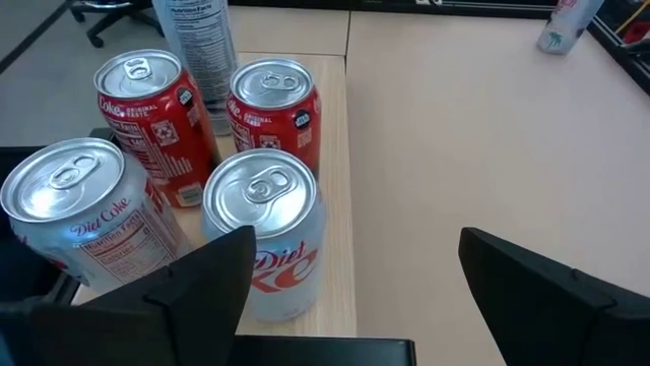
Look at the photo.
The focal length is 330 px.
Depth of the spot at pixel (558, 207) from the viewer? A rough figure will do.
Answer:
36 cm.
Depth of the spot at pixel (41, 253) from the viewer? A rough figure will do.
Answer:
17 cm.
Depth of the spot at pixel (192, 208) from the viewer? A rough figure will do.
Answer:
29 cm.
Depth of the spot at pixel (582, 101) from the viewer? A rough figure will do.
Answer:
48 cm.
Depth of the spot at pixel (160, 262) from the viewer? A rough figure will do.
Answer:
21 cm.
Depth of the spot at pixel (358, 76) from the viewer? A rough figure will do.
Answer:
50 cm.
